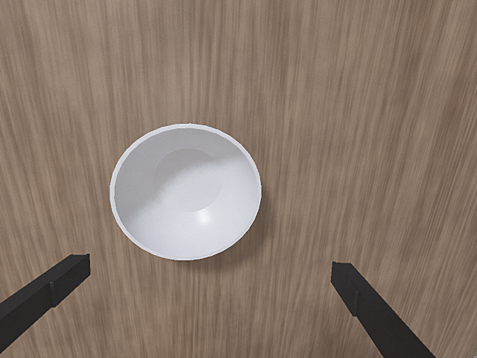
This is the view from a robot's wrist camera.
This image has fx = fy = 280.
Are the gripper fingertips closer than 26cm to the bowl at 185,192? yes
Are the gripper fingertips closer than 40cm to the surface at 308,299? yes
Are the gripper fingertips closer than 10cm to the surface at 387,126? no
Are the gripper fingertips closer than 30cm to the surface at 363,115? yes
